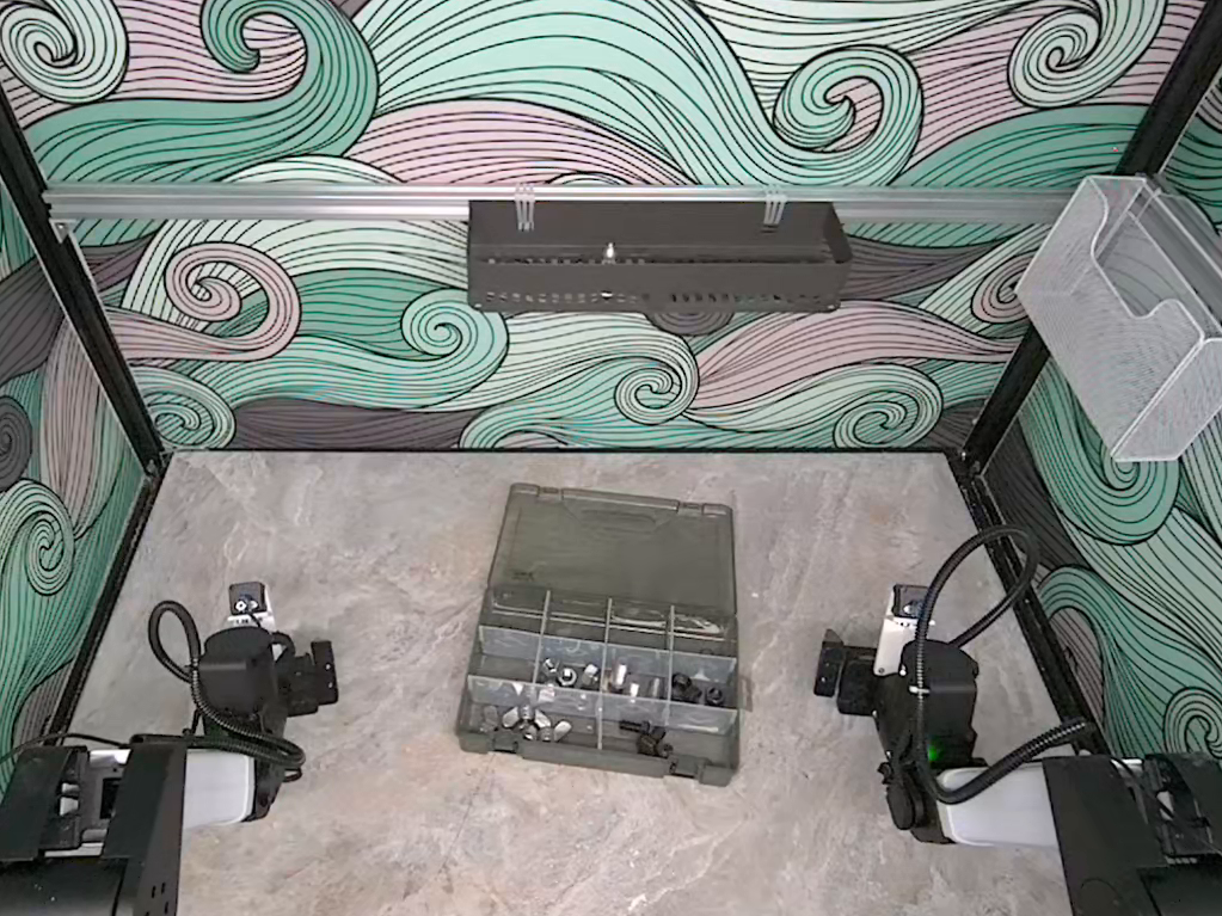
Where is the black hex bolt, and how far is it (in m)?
(650, 743), 0.934 m
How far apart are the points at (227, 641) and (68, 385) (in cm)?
51.1
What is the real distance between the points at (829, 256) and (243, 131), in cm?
64.9
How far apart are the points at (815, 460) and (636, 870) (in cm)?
65.6
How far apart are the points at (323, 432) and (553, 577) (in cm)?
41.1
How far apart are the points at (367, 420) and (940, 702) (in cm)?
81.3
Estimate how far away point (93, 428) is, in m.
1.13
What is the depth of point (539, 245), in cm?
96.5
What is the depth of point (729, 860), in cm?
87.4
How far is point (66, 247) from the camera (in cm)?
99.8
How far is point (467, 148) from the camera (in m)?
0.95
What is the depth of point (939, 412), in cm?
123.6
